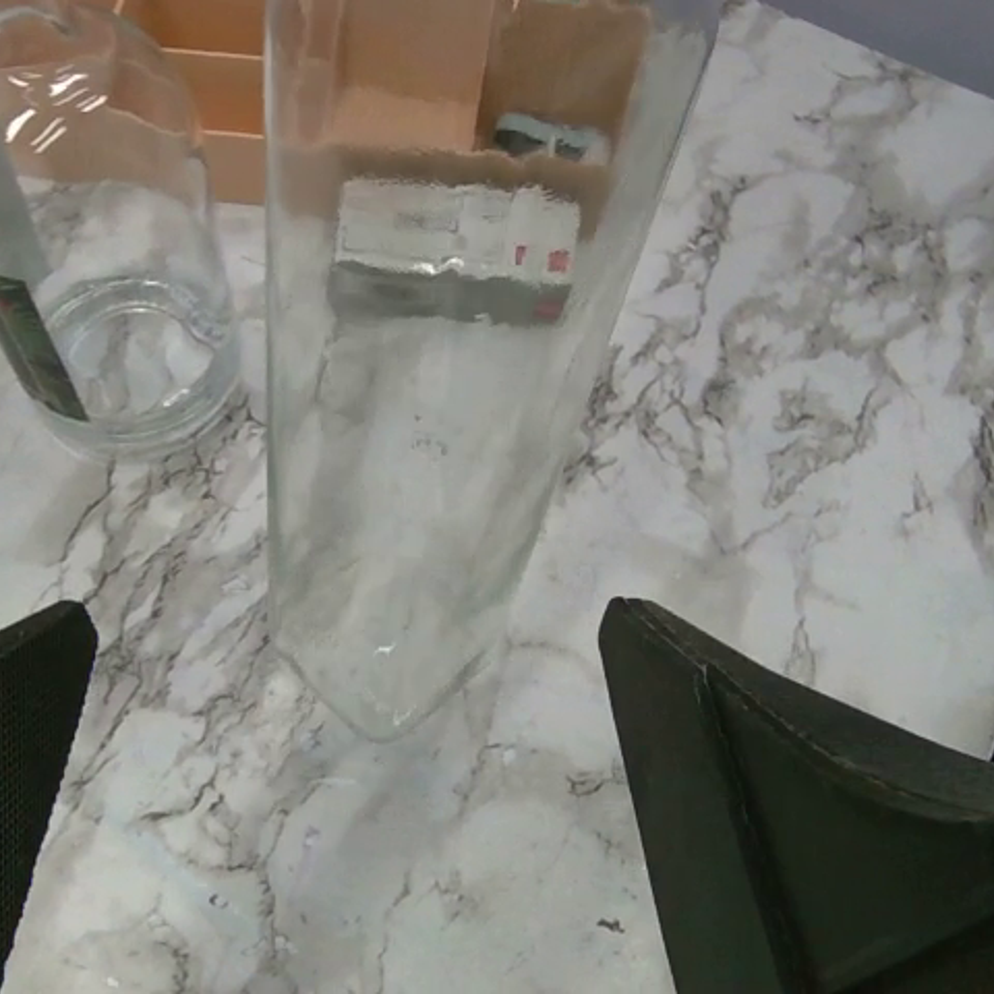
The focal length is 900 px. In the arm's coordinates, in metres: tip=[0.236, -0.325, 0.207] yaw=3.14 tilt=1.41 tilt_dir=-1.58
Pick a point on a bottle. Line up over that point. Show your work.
Bottle: pixel (54, 139)
Spot straight below the gripper: (344, 842)
Offset right in the picture ≈ -0.088 m
Offset up in the picture ≈ 0.169 m
Picture right, in the arm's axes = (cos(yaw), sin(yaw)) = (cos(3.14), sin(3.14)) = (-1.000, 0.002)
Picture up, in the arm's axes = (-sin(yaw), cos(yaw)) = (-0.002, -1.000)
Move = offset right * picture right + offset up * picture up = -0.088 * (-1.000, 0.002) + 0.169 * (-0.002, -1.000) = (0.088, -0.169) m
Target = tip + move = (0.236, -0.325) + (0.088, -0.169) = (0.324, -0.494) m
Length of the move = sqrt(0.088^2 + (-0.169)^2) = 0.191 m
Lined up before the move (within 0.02 m)? 0.191 >= 0.02, so no
